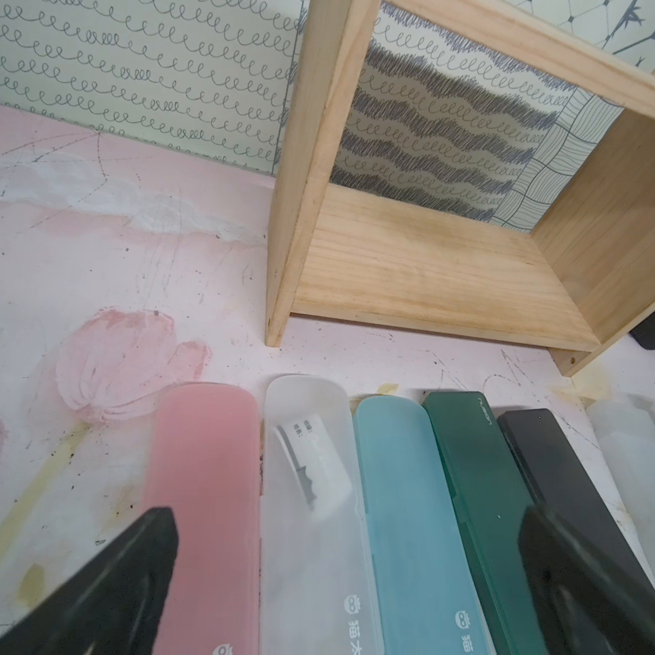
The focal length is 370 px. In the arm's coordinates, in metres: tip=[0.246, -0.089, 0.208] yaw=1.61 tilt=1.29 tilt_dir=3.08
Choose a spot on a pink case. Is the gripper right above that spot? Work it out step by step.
Pink case: pixel (203, 511)
Going straight down, the gripper lands at: (256, 638)
Offset right in the image ~ -0.046 m
Offset up in the image ~ 0.059 m
Image right, in the arm's axes = (cos(yaw), sin(yaw)) = (cos(1.61), sin(1.61)) = (-0.039, 0.999)
Image up, in the arm's axes = (-sin(yaw), cos(yaw)) = (-0.999, -0.039)
Move = offset right * image right + offset up * image up = -0.046 * (-0.039, 0.999) + 0.059 * (-0.999, -0.039) = (-0.057, -0.048) m
Target = tip + move = (0.246, -0.089) + (-0.057, -0.048) = (0.189, -0.137) m
Length of the move = sqrt((-0.057)**2 + (-0.048)**2) = 0.075 m
Lined up (within 0.02 m)? 0.075 >= 0.02, so no
